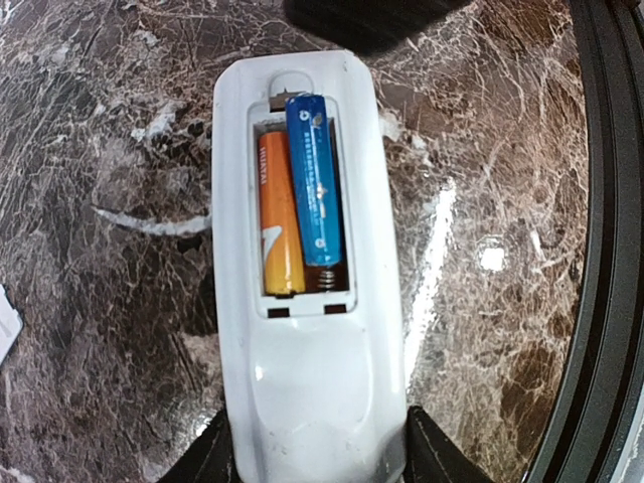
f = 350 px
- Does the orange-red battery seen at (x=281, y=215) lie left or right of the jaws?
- left
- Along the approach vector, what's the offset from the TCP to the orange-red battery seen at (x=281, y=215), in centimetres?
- roughly 2 centimetres
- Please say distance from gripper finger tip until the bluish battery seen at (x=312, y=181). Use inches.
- roughly 3 inches
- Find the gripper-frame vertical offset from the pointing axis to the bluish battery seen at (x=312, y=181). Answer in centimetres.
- 7 centimetres up
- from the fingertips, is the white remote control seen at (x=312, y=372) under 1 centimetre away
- nope
